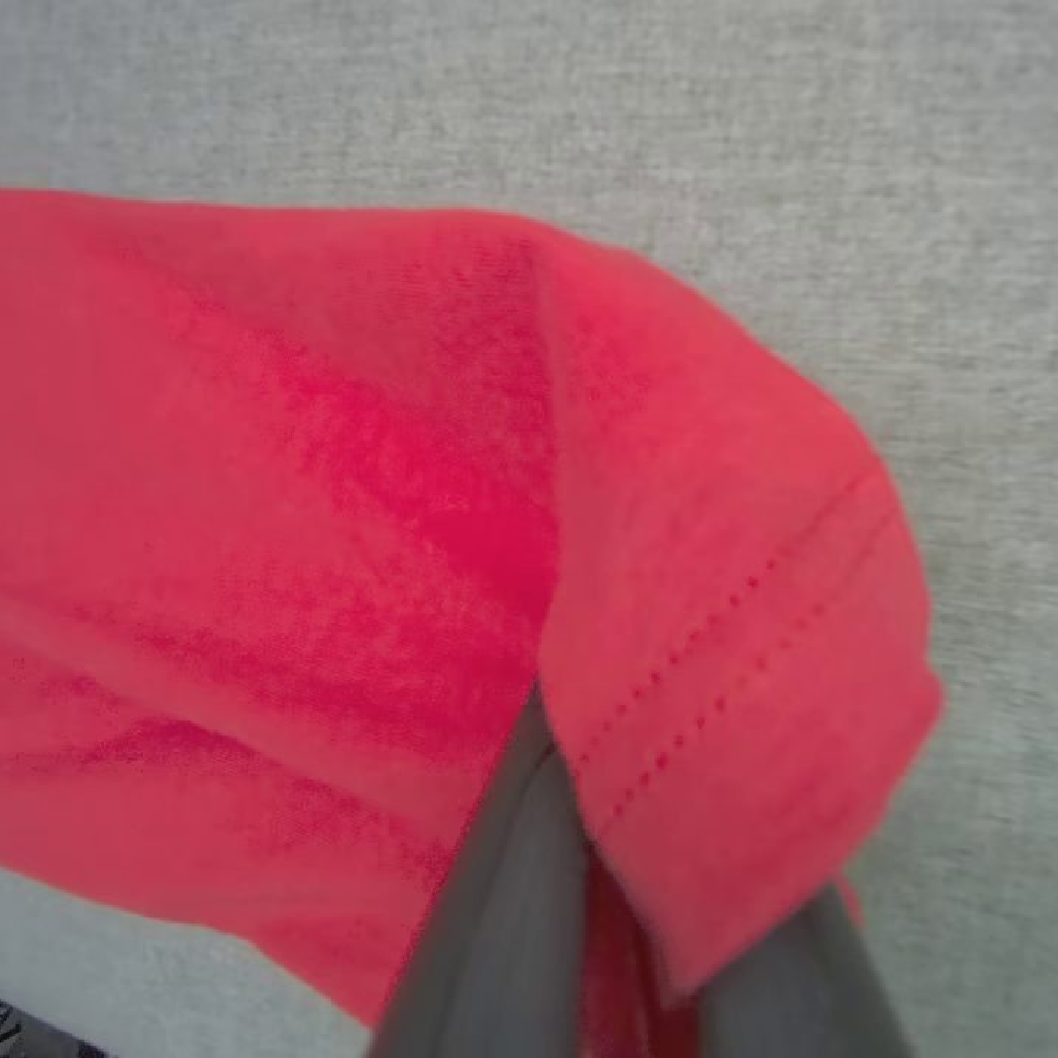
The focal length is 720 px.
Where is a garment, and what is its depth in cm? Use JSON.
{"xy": [191, 482], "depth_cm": 13.9}
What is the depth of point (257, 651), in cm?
13.6
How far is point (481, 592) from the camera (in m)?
0.123
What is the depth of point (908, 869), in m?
0.110
